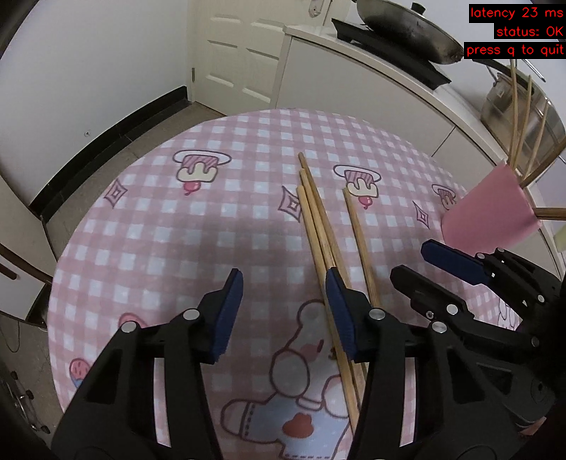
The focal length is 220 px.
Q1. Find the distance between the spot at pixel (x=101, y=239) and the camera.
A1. 4.9 in

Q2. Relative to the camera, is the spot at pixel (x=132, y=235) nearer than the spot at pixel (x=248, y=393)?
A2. no

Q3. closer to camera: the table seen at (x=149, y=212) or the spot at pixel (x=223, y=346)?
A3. the spot at pixel (x=223, y=346)

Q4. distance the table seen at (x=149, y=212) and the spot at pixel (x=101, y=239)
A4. 1.9 in

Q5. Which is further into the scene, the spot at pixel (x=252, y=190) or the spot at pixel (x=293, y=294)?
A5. the spot at pixel (x=252, y=190)

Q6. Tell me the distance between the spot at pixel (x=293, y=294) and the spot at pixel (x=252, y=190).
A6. 3.4 in

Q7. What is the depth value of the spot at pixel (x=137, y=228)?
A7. 5.4 in

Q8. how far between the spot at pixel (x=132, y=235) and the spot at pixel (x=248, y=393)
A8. 5.3 in

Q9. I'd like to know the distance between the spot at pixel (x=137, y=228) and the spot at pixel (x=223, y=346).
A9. 4.5 in

